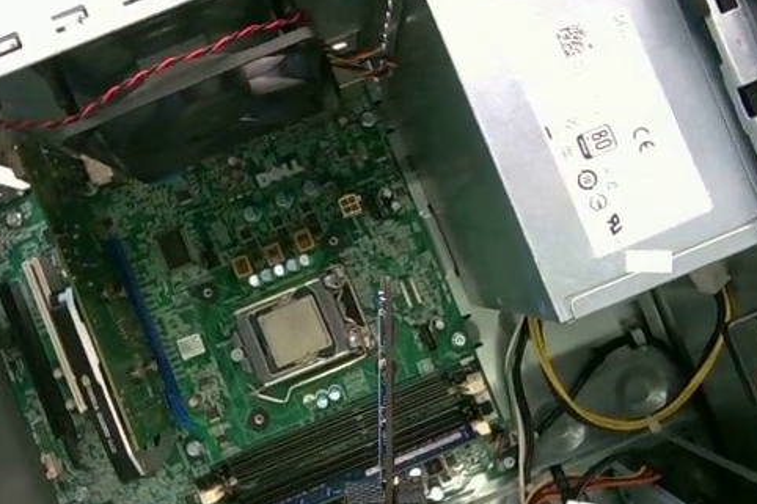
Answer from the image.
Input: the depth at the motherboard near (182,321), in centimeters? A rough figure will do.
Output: 34 centimeters.
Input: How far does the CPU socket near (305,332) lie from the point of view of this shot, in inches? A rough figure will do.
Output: 13 inches.
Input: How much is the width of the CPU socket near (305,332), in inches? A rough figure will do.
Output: 3 inches.
